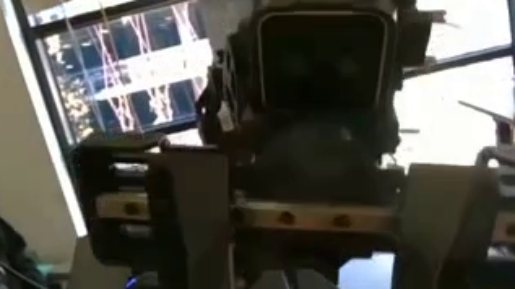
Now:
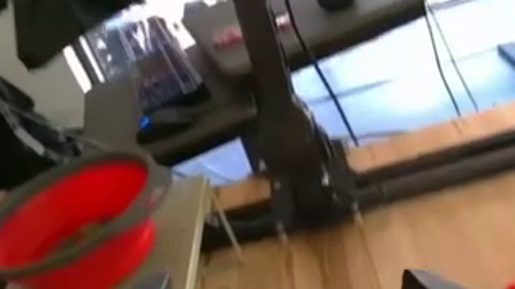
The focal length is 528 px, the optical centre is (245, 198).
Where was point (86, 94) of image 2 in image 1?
[79, 244]
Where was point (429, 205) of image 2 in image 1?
out of view
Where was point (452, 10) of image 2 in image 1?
hidden
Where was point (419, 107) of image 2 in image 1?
hidden
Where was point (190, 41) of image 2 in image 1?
hidden
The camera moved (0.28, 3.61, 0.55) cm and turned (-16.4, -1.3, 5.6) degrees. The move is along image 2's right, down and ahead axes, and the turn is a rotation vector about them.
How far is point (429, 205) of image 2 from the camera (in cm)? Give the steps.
Same point in image 1: out of view, so can't triangulate
Depth ≈ 70.1 cm
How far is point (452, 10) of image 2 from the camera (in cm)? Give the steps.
Same point in image 1: hidden, so can't triangulate
Depth ≈ 344.8 cm
